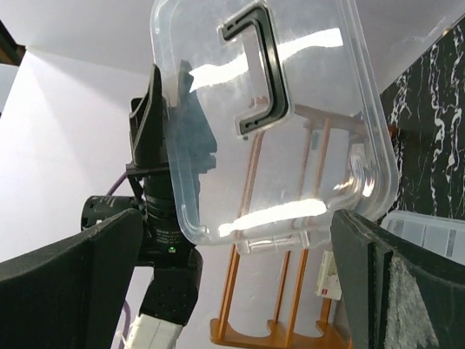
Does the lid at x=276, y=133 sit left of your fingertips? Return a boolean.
false
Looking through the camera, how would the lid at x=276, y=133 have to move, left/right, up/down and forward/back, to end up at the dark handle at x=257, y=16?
left: 0.011 m / up: 0.076 m / forward: 0.011 m
